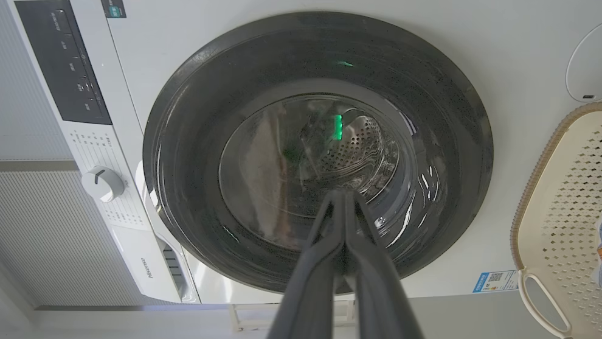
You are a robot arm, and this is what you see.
What's the length of the vector from point 59,86 to point 290,145? (Unit: centimetres)
=> 30.1
Point 484,21 or point 527,178, which one's closer?
=> point 484,21
distance camera point 466,171
(Unit: centimetres)
=> 37.8
How far from the camera would you say point 59,86 is? (Unit: centimetres)
=> 39.3
Guess how far point 290,145 is from the lens. (Unit: centimetres)
=> 46.5
Which is closest to the camera between point 210,254 and point 335,28?
=> point 335,28
